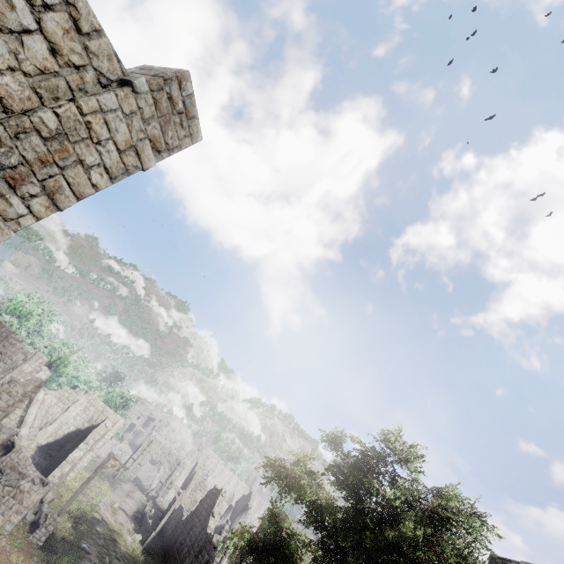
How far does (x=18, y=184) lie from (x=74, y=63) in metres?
2.00

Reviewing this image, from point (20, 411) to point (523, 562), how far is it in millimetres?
36439

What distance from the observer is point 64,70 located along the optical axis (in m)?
4.16

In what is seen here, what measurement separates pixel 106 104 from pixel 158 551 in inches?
1403

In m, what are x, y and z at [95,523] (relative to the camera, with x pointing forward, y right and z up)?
(21.61, -14.28, -18.54)

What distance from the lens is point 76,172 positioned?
14.9ft

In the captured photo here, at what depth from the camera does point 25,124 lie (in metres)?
3.83

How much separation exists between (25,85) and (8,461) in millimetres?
25554

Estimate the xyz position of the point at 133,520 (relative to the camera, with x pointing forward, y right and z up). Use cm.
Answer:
(2848, -1500, -2408)

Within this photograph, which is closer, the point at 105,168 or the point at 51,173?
the point at 51,173

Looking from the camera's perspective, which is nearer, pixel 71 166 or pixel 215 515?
pixel 71 166

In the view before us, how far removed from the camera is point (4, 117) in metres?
3.79

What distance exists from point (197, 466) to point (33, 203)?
43.5 metres

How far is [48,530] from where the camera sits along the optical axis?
50.2 feet

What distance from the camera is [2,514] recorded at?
14.1m

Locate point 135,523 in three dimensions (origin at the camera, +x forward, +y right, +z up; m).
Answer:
(28.05, -14.59, -23.97)

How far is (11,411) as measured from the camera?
53.5 ft

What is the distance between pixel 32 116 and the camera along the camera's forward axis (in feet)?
12.7

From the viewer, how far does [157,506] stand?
39.5 metres

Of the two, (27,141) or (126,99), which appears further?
(126,99)

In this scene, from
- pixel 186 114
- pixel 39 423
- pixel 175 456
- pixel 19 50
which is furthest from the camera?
pixel 175 456

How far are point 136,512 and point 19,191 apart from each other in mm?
38762

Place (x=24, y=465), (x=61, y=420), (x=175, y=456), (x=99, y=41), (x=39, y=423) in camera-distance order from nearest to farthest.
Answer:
(x=99, y=41) → (x=24, y=465) → (x=39, y=423) → (x=61, y=420) → (x=175, y=456)
